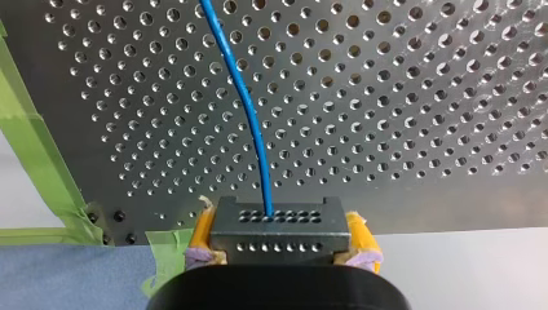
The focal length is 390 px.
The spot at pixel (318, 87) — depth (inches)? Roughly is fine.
Estimated at 11 in.
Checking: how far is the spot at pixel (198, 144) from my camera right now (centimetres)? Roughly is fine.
Roughly 33 cm.
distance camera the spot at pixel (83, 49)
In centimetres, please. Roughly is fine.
29 cm or so.
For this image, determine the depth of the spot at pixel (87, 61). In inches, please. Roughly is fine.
Maybe 12 in.
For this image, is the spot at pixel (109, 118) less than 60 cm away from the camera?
yes
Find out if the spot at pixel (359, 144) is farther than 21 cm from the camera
yes
